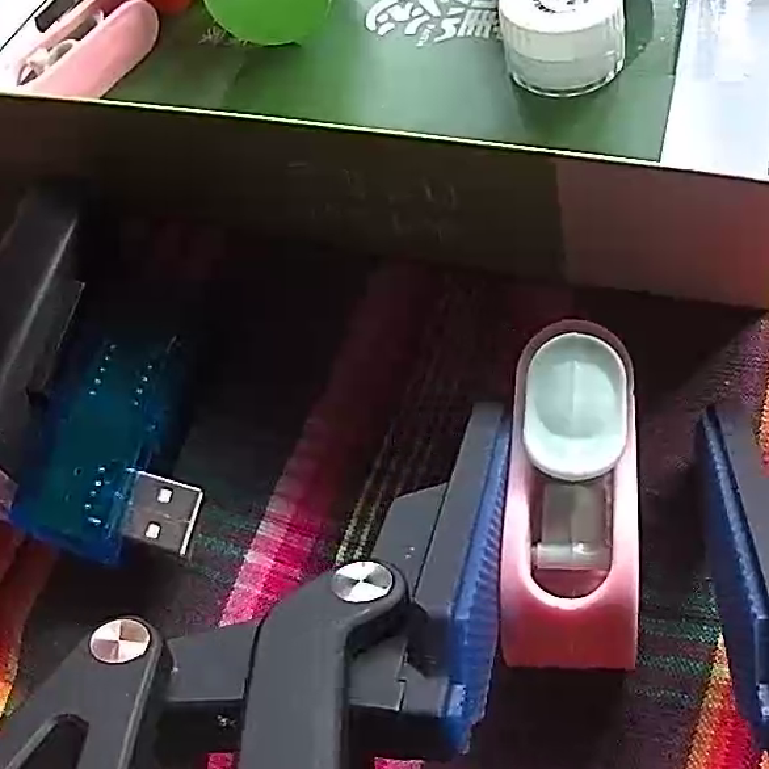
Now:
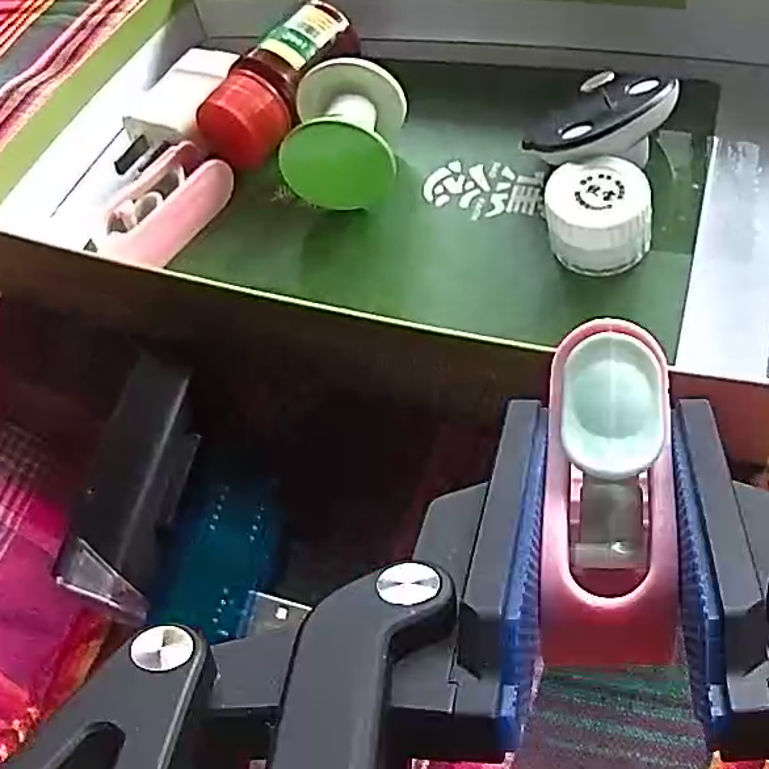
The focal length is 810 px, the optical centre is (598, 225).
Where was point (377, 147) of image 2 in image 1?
out of view
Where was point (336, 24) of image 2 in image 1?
out of view
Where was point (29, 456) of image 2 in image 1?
out of view
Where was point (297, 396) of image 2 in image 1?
[208, 244]
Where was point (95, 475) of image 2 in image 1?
out of view
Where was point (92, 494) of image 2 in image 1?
out of view
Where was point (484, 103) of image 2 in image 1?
out of view
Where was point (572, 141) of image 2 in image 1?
out of view
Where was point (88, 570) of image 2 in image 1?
out of view
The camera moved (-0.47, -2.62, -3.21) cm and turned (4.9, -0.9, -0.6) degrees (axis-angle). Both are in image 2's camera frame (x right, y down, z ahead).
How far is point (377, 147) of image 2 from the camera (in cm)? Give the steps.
Match in image 1: out of view, so can't triangulate
Estimated depth ≈ 21.4 cm
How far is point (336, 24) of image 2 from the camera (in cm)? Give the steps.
Match in image 1: out of view, so can't triangulate
Estimated depth ≈ 25.5 cm
